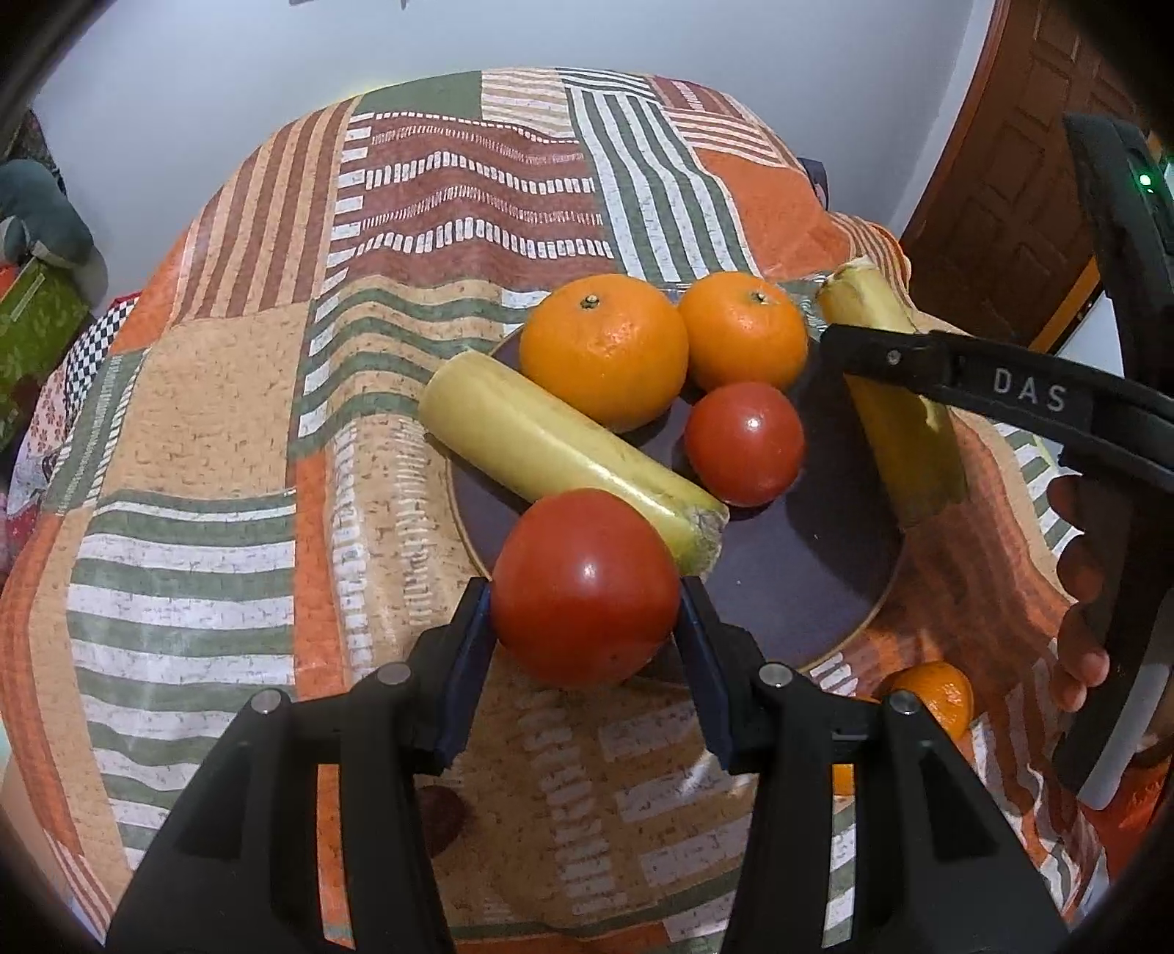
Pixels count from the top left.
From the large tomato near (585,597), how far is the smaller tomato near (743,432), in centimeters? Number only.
8.8
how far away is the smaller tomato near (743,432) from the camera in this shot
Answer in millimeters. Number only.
149
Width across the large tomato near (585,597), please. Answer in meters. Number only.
0.044
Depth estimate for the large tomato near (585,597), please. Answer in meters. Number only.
0.092
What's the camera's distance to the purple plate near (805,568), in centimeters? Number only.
15.7
